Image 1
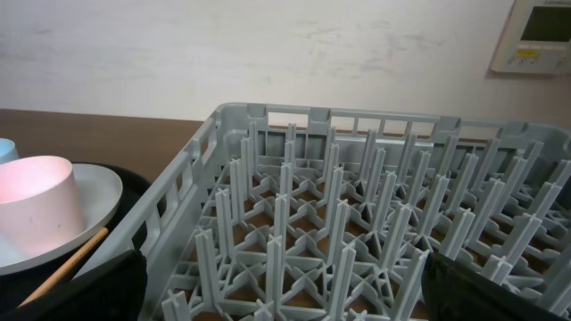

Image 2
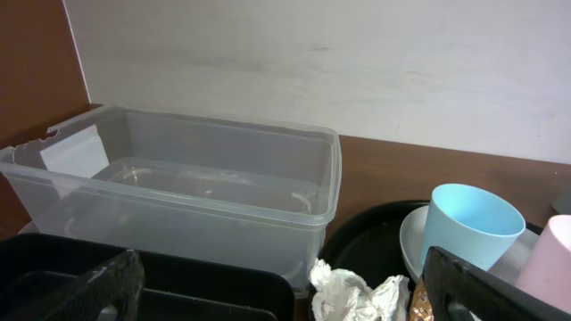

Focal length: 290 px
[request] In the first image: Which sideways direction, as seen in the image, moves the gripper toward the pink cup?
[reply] Left
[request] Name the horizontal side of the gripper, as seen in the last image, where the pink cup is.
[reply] Right
